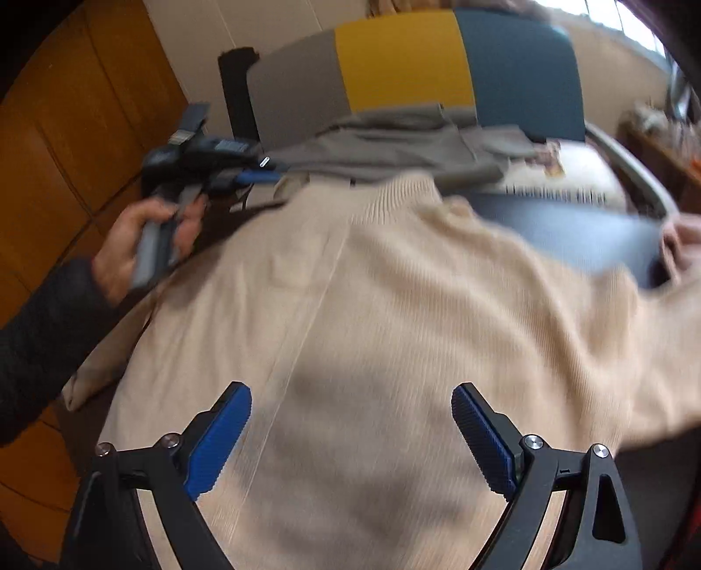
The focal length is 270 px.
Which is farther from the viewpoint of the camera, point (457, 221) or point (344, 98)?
point (344, 98)

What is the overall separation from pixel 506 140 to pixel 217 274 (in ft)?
2.14

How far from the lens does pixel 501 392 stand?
130 millimetres

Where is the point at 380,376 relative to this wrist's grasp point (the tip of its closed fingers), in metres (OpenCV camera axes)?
(0.017, 0.005, 0.029)

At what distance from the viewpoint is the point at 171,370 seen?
20.9 cm

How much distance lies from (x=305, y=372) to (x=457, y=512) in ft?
0.42

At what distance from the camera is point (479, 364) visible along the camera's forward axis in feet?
0.48

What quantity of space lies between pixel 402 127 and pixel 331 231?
52.0cm

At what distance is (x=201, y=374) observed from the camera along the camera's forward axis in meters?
0.20

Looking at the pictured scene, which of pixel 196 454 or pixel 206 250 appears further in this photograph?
pixel 206 250

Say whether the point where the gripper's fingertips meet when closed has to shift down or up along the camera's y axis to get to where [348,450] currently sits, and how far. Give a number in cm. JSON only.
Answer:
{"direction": "down", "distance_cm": 4.1}

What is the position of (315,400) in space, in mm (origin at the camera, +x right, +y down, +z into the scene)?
(-21, 57, 158)

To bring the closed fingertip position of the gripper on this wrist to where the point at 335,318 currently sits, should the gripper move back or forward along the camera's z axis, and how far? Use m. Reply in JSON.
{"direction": "forward", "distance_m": 0.068}

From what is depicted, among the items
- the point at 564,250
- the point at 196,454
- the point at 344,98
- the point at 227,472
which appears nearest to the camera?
the point at 196,454

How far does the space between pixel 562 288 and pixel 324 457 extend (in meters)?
0.20

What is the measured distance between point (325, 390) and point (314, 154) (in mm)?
658

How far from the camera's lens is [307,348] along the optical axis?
18.7 centimetres

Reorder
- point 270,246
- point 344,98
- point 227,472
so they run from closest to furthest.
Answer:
1. point 227,472
2. point 270,246
3. point 344,98

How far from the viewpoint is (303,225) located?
29.1cm

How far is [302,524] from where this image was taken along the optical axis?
11.0 centimetres

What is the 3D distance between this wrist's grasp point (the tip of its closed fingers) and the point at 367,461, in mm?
46

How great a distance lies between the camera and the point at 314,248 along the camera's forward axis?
0.26 meters

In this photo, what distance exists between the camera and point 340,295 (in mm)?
211

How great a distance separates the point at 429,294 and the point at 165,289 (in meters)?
0.33

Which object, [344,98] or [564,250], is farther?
[344,98]

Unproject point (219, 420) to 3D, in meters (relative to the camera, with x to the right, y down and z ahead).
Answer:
(-0.045, 0.039, 0.080)

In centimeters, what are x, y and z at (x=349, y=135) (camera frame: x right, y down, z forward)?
(-0.1, -45.3, 60.9)
